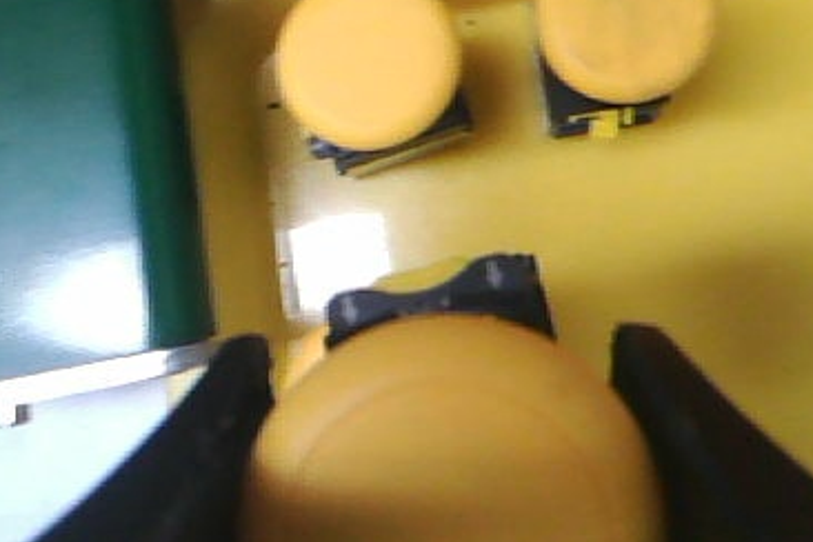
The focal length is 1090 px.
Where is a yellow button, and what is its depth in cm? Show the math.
Location: (367, 45)
Endpoints: (278, 59), (460, 59)
Size in pixels = 460 - 278 = 182 px
True size ≈ 3.8 cm
Distance from the camera = focal length · true size / size in pixels = 1090 · 3.8 / 182 = 22.8 cm
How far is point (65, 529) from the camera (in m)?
0.078
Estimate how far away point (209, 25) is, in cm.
27.5
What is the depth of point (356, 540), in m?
0.086
